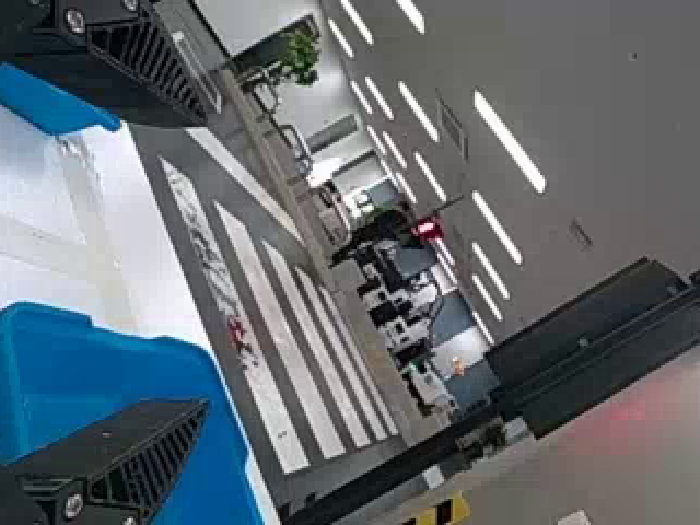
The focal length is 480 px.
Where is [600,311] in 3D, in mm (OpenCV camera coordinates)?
(875, 172, 1600)

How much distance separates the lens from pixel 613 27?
8.268ft

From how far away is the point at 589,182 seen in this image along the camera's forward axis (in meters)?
3.644

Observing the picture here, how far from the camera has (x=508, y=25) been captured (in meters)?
3.589

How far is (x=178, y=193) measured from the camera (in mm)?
3265

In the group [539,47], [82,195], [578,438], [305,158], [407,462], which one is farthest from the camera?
[305,158]

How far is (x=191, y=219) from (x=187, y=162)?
0.857 m

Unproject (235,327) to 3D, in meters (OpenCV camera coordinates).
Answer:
(-0.700, 0.397, 2.976)

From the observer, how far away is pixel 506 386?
5.188ft

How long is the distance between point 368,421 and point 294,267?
192.7 centimetres

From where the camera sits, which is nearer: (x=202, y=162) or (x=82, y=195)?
(x=82, y=195)

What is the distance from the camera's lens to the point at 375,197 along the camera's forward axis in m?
8.343

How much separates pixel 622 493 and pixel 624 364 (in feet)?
2.703

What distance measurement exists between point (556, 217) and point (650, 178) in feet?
5.752

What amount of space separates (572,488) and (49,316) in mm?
2298

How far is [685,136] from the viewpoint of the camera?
95.00 inches

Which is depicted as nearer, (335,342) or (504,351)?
(504,351)

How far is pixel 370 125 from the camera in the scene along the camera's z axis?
26.937 ft

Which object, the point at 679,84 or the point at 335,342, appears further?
the point at 335,342

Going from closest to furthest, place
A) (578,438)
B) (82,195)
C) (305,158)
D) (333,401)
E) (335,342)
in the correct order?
(82,195) < (578,438) < (333,401) < (335,342) < (305,158)

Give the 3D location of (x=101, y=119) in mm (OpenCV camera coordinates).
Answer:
(-293, -170, 578)

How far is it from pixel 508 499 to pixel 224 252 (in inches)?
95.44

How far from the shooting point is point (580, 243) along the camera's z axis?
4.375 metres
